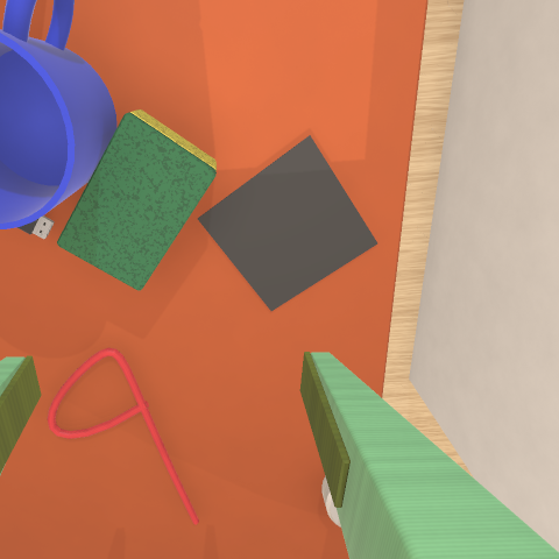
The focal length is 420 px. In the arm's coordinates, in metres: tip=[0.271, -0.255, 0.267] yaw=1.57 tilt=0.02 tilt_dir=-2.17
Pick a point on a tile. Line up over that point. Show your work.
Tile: pixel (289, 225)
Where the gripper would land: (199, 194)
Gap right in the picture: about 0.061 m
Gap up in the picture: about -0.021 m
Picture right, in the arm's axes = (cos(yaw), sin(yaw)) = (cos(1.57), sin(1.57)) = (0.001, 1.000)
Picture up, in the arm's axes = (-sin(yaw), cos(yaw)) = (-1.000, 0.001)
Move = gap right * picture right + gap up * picture up = 0.061 * (0.001, 1.000) + (-0.021) * (-1.000, 0.001) = (0.021, 0.061) m
New position = tip + move = (0.271, -0.255) + (0.021, 0.061) = (0.292, -0.194) m
Length of the move = sqrt(0.021^2 + 0.061^2) = 0.065 m
Lined up already (within 0.02 m)? 0.065 >= 0.02, so no
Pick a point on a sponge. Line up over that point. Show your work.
Sponge: pixel (138, 199)
Where the gripper would land: (199, 194)
Gap right in the picture: about -0.033 m
Gap up in the picture: about 0.007 m
Picture right, in the arm's axes = (cos(yaw), sin(yaw)) = (cos(1.57), sin(1.57)) = (0.001, 1.000)
Picture up, in the arm's axes = (-sin(yaw), cos(yaw)) = (-1.000, 0.001)
Move = gap right * picture right + gap up * picture up = -0.033 * (0.001, 1.000) + 0.007 * (-1.000, 0.001) = (-0.007, -0.033) m
New position = tip + move = (0.271, -0.255) + (-0.007, -0.033) = (0.264, -0.288) m
Length of the move = sqrt((-0.007)^2 + (-0.033)^2) = 0.034 m
Lined up already (within 0.02 m)? 0.034 >= 0.02, so no
